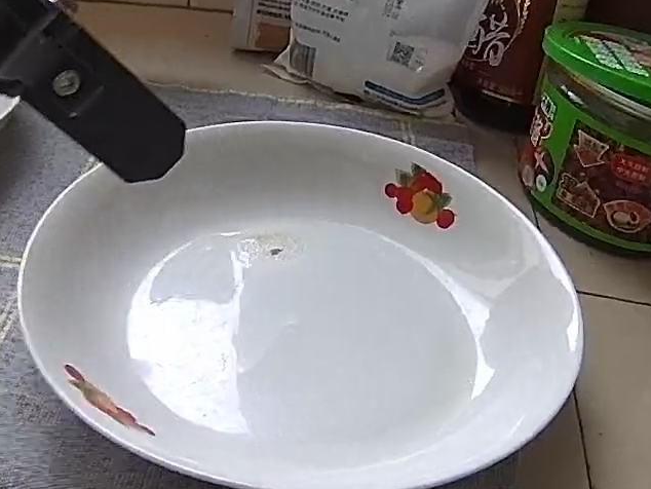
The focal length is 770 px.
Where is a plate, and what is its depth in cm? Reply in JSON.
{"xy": [320, 311], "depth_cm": 27.8}
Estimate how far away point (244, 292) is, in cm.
28.2
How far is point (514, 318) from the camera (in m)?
0.250
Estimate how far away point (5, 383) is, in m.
0.243
